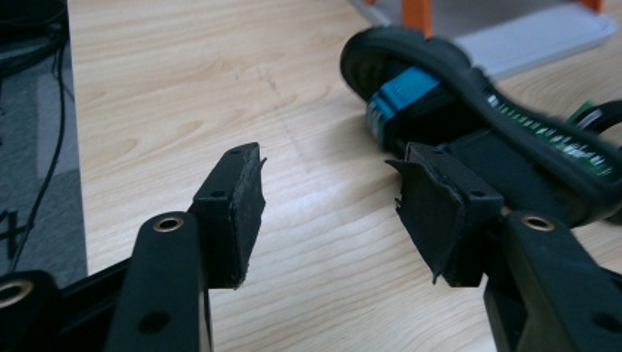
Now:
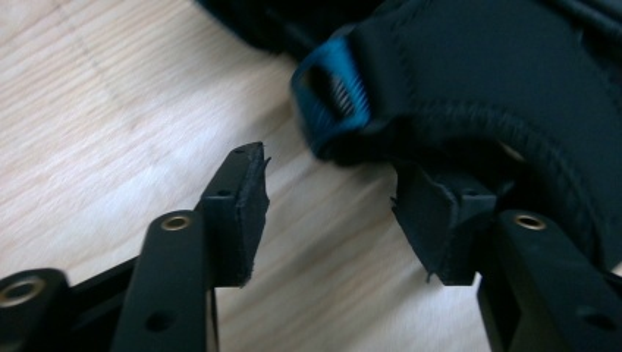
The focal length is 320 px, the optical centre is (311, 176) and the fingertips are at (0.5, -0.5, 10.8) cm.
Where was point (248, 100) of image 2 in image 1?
[369, 171]
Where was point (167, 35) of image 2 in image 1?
[332, 131]
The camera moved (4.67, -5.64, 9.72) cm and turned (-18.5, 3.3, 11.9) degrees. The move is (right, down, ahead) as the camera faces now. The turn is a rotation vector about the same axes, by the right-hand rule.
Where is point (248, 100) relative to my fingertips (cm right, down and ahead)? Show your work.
In image 1: (369, 171)
Lens distortion: small
Without the rotation = (369, 171) rotated by (18.5, -3.3, -11.9) degrees = (340, 54)
Disparity in x = 340 - 248 = 92 px
Pixels from centre = 340 - 311 = 29 px
Depth = (focal length * move right - pixels from centre * move ahead) / disparity = (320 * 4.67 - 29 * 9.72) / 92 = (1494.4 - 281.88) / 92 = 1212.52 / 92 = 13.2 cm
Right of the camera = (x - centre x) * depth / focal length = (248 - 311) * 13.2 / 320 = -2.6 cm
Down from the camera = (y - centre y) * depth / focal length = (100 - 176) * 13.2 / 320 = -3.1 cm
From the fingertips = (right, down, depth) - fingertips = (-2.6, -3.1, 13.2) - (0.5, -0.5, 10.8) = (-3.1, -2.6, 2.4) cm
Is that point where the fingertips would close? no
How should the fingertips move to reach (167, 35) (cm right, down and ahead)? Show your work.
In image 1: (332, 131)
Lens distortion: small
Without the rotation = (332, 131) rotated by (18.5, -3.3, -11.9) degrees = (292, 15)
Disparity in x = 292 - 167 = 125 px
Pixels from centre = 292 - 311 = -19 px
Depth = (focal length * move right - pixels from centre * move ahead) / disparity = (320 * 4.67 - (-19) * 9.72) / 125 = (1494.4 - (-184.68)) / 125 = 1679.08 / 125 = 13.4 cm
Right of the camera = (x - centre x) * depth / focal length = (167 - 311) * 13.4 / 320 = -6.0 cm
Down from the camera = (y - centre y) * depth / focal length = (35 - 176) * 13.4 / 320 = -5.9 cm
From the fingertips = (right, down, depth) - fingertips = (-6.0, -5.9, 13.4) - (0.5, -0.5, 10.8) = (-6.5, -5.4, 2.6) cm
Is that point where the fingertips would close? no
